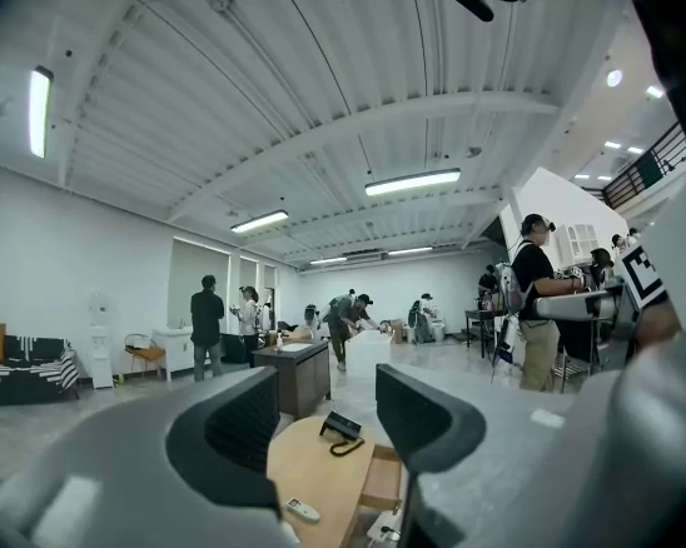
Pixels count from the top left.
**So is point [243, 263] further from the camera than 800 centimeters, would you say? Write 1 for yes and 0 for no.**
0

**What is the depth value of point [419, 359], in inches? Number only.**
135.5

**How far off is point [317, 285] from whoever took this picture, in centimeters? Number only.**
595.6

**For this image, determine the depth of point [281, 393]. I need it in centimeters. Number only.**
145.3

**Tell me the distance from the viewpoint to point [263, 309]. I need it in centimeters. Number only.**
288.5

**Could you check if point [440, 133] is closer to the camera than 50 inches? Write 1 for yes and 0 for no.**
0

